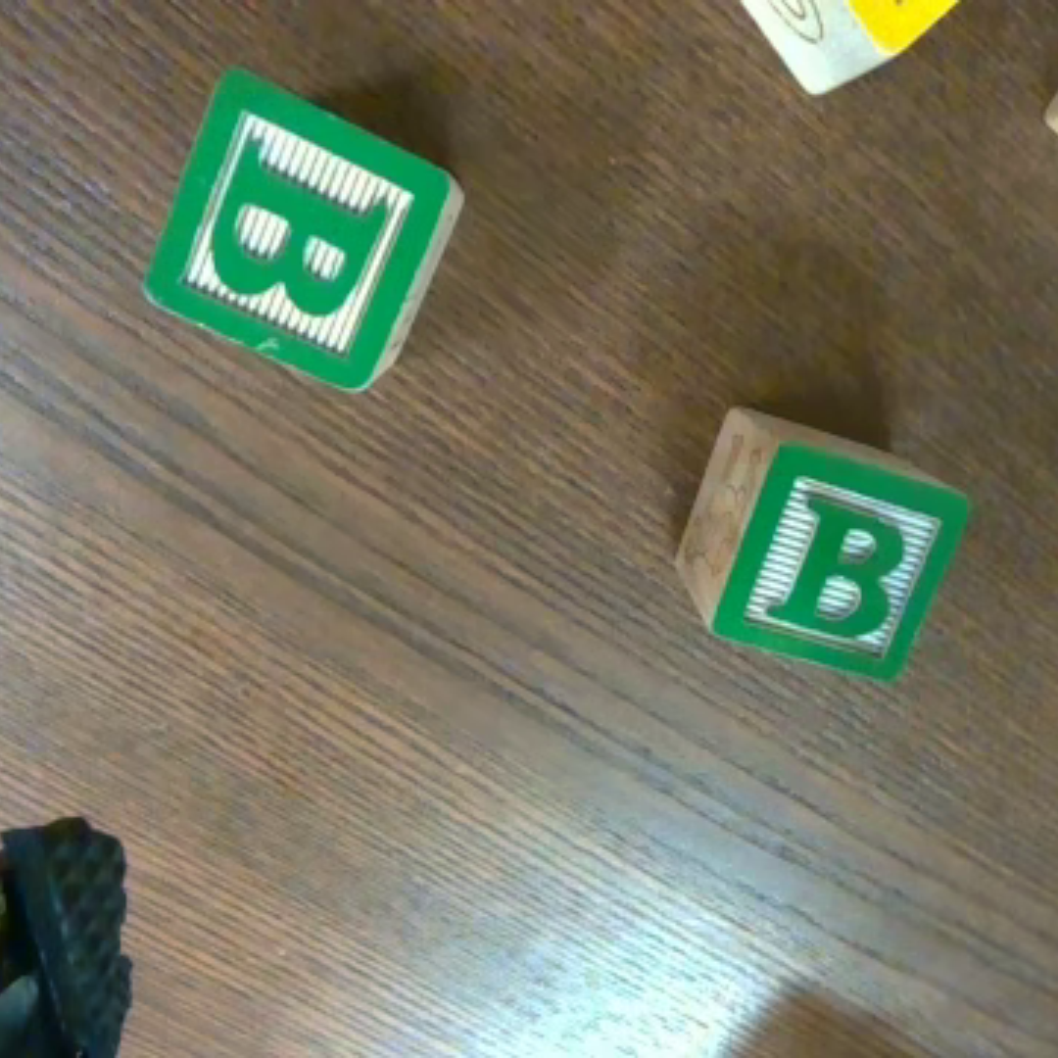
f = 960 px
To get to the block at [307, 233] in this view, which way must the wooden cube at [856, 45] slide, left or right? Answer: left
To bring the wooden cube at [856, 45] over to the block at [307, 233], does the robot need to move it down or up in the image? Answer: down
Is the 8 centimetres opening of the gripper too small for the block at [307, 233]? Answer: no
